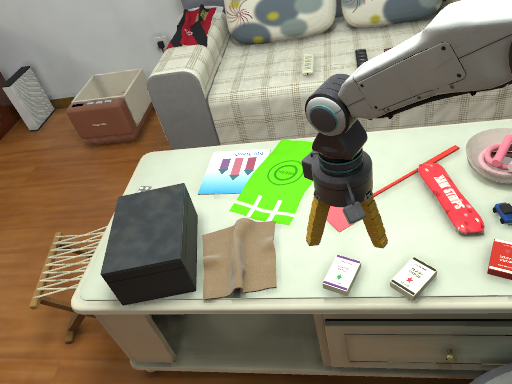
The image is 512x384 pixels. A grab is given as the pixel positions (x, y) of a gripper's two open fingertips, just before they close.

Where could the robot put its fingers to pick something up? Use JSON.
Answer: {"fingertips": [[398, 270], [430, 289]]}

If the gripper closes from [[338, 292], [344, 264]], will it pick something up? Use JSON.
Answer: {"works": false, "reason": "too_narrow"}

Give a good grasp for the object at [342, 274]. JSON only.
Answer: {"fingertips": [[326, 271], [359, 282]]}

